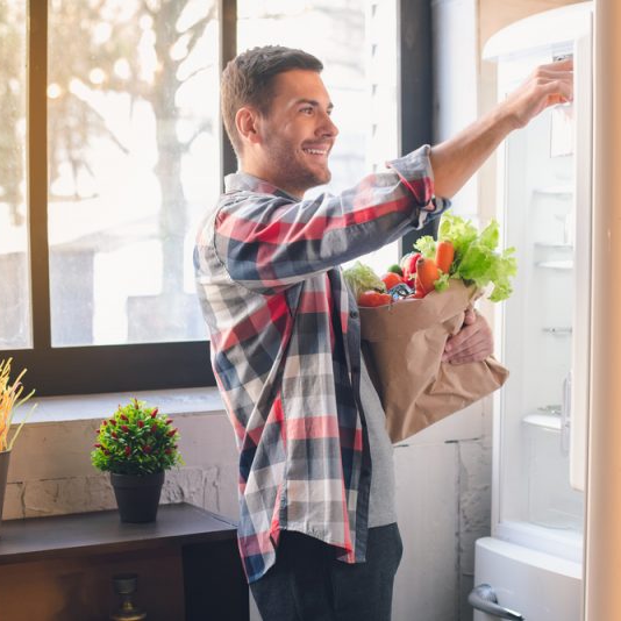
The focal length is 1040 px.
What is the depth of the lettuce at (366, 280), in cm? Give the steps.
Opposite edges: (343, 268), (385, 290)
Real span ≈ 9.0 cm
Span in pixels = sqrt((385 - 343)^2 + (290 - 268)^2) = 47 px
Distance = focal length * real span / span in pixels = 1040 * 9.0 / 47 = 199.1 cm
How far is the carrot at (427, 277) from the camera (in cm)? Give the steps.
Opposite edges: (427, 257), (423, 296)
Real span ≈ 7.1 cm
Span in pixels = sqrt((427 - 423)^2 + (296 - 257)^2) = 39 px
Distance = focal length * real span / span in pixels = 1040 * 7.1 / 39 = 189.3 cm
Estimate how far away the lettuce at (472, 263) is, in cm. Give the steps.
Opposite edges: (492, 220), (492, 302)
Real span ≈ 15.4 cm
Span in pixels = 302 - 220 = 82 px
Distance = focal length * real span / span in pixels = 1040 * 15.4 / 82 = 195.3 cm
